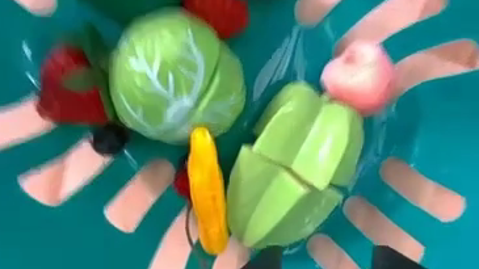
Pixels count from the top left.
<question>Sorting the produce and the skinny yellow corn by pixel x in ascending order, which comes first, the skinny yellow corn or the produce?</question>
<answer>the skinny yellow corn</answer>
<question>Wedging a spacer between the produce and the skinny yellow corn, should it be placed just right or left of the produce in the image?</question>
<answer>left</answer>
